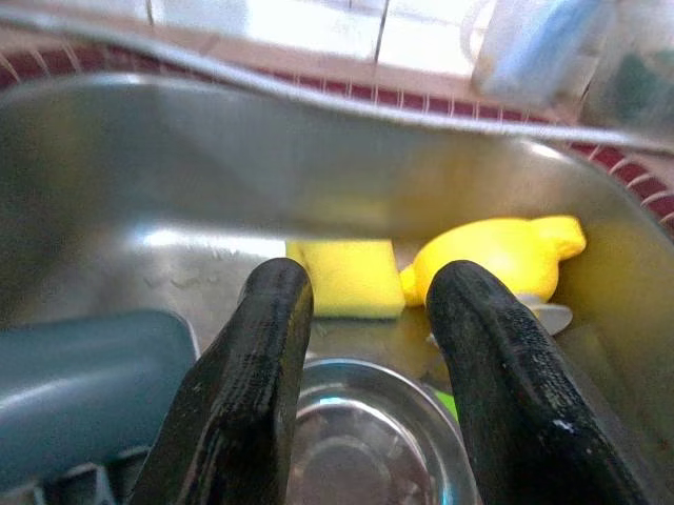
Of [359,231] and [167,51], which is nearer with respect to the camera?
[167,51]

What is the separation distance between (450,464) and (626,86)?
0.854 feet

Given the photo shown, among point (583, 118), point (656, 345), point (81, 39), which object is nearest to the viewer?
point (656, 345)

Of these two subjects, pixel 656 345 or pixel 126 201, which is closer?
pixel 656 345

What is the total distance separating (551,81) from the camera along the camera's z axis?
300 mm

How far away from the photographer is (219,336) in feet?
0.23

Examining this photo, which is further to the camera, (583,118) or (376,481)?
(583,118)

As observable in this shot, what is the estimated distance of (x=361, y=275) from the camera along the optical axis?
323 mm

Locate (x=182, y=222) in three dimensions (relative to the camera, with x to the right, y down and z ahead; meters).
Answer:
(-0.123, -0.023, 0.332)

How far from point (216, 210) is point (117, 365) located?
0.16m

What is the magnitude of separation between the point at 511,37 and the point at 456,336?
276 mm

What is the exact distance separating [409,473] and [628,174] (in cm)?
22.9

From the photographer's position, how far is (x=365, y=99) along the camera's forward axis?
0.28 metres

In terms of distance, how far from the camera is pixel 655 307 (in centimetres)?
23.1

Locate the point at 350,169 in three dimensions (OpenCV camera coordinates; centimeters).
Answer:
(0.7, -6.0, 31.2)

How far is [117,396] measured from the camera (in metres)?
0.19

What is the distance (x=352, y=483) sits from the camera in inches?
9.60

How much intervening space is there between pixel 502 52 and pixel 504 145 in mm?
66

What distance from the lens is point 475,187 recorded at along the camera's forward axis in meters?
0.31

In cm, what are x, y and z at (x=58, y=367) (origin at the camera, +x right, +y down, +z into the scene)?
(-12.4, 5.1, 18.6)

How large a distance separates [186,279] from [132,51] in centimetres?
16.0

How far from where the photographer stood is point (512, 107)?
0.30 m

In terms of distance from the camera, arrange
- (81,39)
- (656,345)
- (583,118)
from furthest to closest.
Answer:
(583,118), (81,39), (656,345)
